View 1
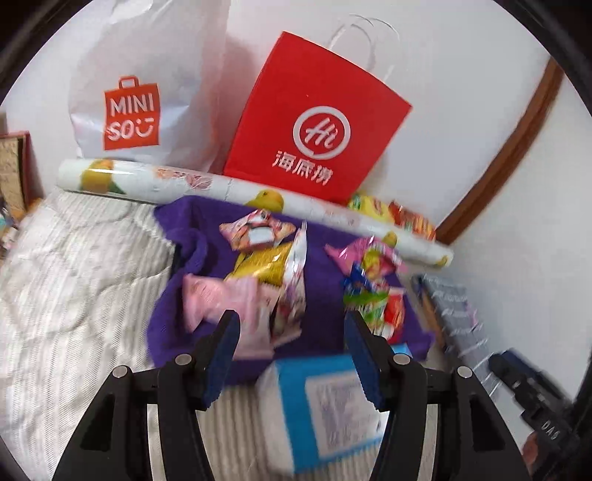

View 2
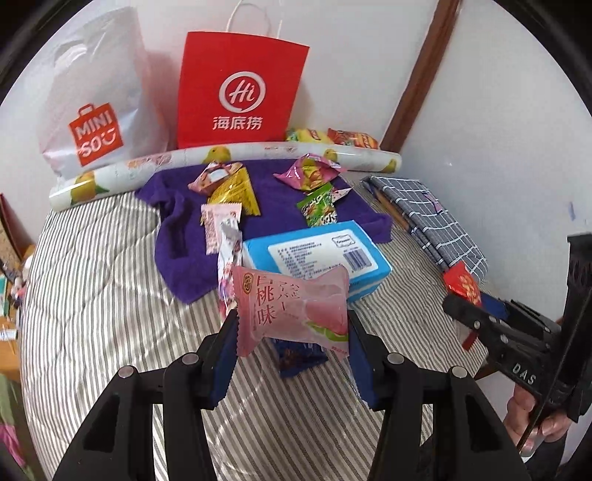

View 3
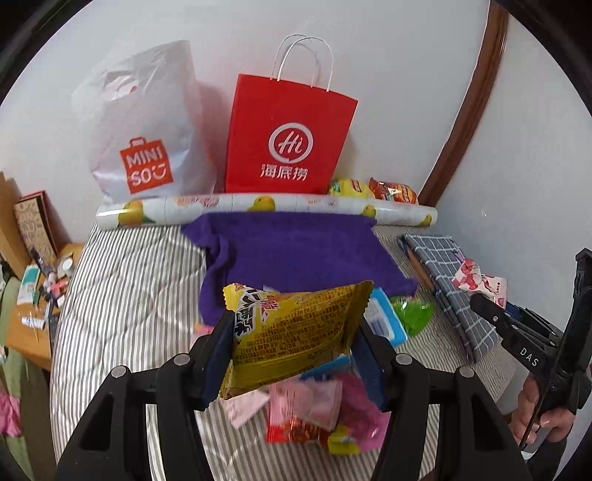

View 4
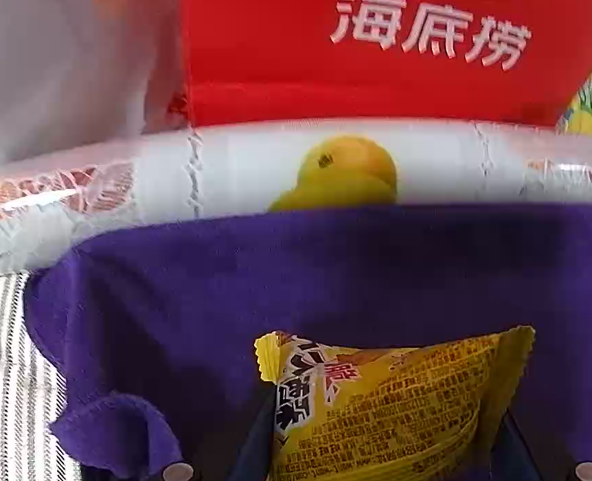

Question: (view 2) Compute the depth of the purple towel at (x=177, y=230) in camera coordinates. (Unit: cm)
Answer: 26.6 centimetres

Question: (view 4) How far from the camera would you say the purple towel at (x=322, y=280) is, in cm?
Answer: 17.8 centimetres

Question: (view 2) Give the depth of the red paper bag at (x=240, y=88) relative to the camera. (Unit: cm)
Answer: 31.3 centimetres

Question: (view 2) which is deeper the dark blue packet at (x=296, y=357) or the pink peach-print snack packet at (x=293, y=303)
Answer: The dark blue packet

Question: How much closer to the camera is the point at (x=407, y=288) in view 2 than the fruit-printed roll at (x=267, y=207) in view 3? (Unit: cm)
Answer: 9.1 centimetres

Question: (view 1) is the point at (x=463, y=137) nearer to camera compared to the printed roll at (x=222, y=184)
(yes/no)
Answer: No

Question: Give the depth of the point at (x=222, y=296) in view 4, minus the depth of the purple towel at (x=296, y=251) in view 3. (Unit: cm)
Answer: -23.6 centimetres

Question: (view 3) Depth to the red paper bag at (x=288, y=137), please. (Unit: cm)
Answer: 37.6 centimetres

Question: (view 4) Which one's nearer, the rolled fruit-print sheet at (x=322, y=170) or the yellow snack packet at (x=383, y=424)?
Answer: The yellow snack packet

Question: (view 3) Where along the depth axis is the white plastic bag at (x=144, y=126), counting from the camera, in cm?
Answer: 25.3 centimetres

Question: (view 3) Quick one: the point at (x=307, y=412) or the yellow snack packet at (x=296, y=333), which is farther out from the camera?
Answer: The point at (x=307, y=412)

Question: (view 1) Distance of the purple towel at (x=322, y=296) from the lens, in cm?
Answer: 29.3 centimetres

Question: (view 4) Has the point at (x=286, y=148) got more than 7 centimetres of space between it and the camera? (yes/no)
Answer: Yes

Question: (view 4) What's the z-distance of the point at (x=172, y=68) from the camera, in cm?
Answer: 21.8 centimetres

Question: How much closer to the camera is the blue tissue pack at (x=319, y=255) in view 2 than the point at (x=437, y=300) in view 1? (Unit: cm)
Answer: 12.6 centimetres

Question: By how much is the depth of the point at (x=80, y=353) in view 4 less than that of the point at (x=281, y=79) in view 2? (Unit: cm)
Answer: 19.7 centimetres

